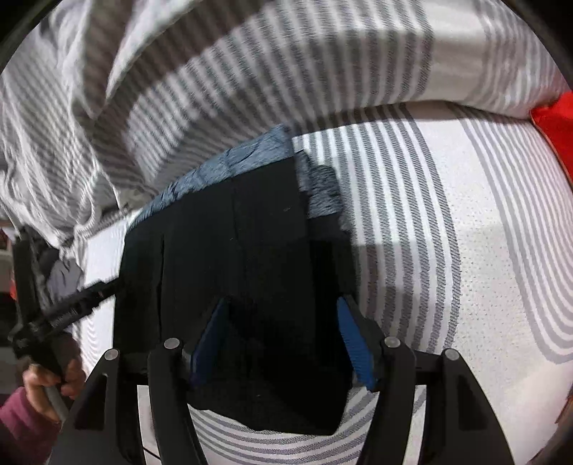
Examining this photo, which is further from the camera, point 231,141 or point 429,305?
point 231,141

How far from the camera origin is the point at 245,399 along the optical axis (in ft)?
0.33

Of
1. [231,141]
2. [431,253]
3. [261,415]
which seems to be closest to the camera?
[261,415]

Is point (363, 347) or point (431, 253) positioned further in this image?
point (431, 253)

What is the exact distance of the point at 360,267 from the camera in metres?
0.16

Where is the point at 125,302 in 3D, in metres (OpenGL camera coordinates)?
(-0.154, -0.057, -0.168)

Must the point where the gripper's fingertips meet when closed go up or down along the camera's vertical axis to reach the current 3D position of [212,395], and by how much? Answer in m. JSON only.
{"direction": "down", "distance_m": 0.057}

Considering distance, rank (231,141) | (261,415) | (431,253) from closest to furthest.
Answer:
(261,415) < (431,253) < (231,141)

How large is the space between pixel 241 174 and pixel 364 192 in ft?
0.34

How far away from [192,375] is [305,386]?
62mm

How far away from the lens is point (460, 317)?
0.12 meters

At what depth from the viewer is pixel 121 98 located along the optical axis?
135 millimetres

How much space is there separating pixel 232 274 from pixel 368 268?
10.0cm

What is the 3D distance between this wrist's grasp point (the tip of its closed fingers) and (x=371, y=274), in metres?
0.07

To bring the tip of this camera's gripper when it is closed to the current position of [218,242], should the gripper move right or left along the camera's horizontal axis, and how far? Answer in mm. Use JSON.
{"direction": "left", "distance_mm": 42}

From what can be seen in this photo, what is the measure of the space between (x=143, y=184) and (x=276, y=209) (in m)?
0.28

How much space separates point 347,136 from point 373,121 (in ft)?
0.12

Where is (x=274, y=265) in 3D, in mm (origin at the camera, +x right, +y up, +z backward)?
(-5, -12, -118)

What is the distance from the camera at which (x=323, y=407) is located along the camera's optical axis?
91mm

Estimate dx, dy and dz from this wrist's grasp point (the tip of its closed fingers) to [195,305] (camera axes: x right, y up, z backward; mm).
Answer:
(-57, -3, -1)

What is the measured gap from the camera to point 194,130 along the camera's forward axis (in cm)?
18.4

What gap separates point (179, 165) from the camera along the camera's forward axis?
0.24 m

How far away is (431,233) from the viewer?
144 mm

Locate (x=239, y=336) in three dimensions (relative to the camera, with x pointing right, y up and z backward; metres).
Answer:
(-0.024, -0.051, -0.113)

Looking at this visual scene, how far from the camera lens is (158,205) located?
0.594 ft

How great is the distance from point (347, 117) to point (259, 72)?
0.11 metres

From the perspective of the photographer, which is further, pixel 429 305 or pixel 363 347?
pixel 429 305
